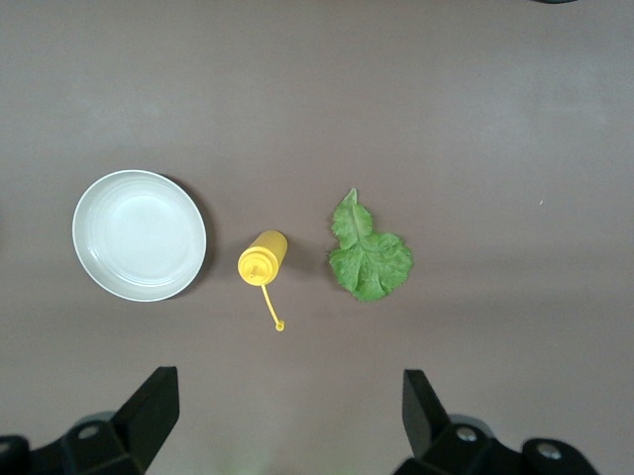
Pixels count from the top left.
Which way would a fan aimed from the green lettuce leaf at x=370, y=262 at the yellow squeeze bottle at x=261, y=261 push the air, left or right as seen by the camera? left
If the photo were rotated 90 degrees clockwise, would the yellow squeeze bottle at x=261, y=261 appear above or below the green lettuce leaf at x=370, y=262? above
